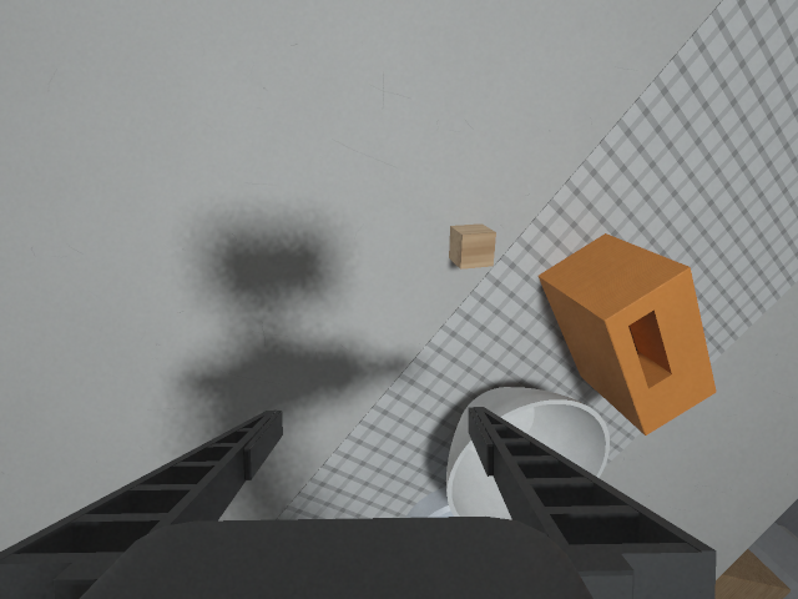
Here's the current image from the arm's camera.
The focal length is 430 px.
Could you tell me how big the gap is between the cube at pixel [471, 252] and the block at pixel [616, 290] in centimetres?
4.7 centimeters

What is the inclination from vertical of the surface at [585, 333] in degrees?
0 degrees

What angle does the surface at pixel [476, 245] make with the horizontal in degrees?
0 degrees

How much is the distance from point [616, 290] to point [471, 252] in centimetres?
8.4 centimeters

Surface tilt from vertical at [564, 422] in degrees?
30 degrees

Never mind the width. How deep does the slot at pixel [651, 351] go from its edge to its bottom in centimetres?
2.8 centimeters

